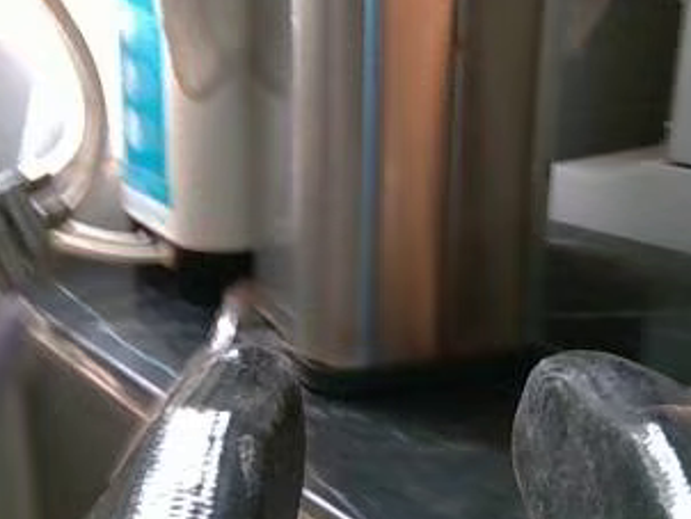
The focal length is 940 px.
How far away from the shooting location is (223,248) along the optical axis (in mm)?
442

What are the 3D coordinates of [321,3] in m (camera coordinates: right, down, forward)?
(-0.009, -0.092, 0.335)

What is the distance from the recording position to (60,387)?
1.383 ft

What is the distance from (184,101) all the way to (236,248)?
0.07 meters

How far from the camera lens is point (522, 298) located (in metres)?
0.39

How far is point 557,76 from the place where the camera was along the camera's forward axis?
0.37 metres

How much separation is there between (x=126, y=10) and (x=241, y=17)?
82mm

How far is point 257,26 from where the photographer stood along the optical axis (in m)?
0.39

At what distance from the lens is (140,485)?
0.07 meters

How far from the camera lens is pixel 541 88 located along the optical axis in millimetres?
368

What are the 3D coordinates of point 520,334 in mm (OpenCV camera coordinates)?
(74, 32, 389)

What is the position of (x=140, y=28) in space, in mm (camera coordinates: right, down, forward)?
(-96, -109, 440)

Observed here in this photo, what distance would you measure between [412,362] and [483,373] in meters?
0.03

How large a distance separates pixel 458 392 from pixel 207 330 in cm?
12.4

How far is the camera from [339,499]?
28.7cm

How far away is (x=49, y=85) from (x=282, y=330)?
16.2 cm

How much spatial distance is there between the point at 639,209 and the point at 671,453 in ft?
1.96

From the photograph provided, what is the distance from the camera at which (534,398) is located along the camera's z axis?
9.9 cm

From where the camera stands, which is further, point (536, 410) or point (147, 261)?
point (147, 261)
